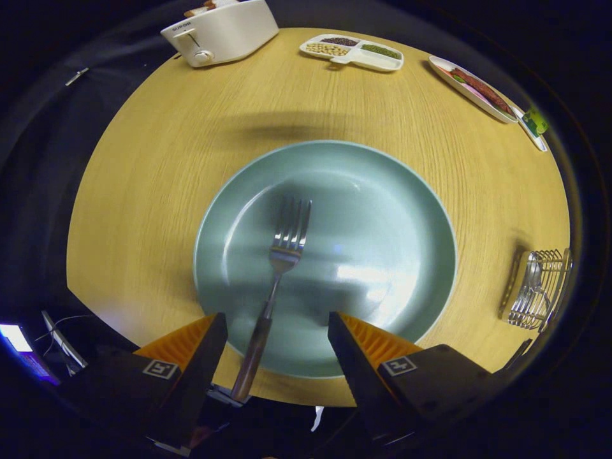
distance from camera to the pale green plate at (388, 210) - 16.6 cm
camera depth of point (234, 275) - 16.6 cm
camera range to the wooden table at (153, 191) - 19.3 cm
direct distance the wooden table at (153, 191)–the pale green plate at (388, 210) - 25.0 cm
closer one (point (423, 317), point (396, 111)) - Point (423, 317)
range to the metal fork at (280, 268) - 16.5 cm
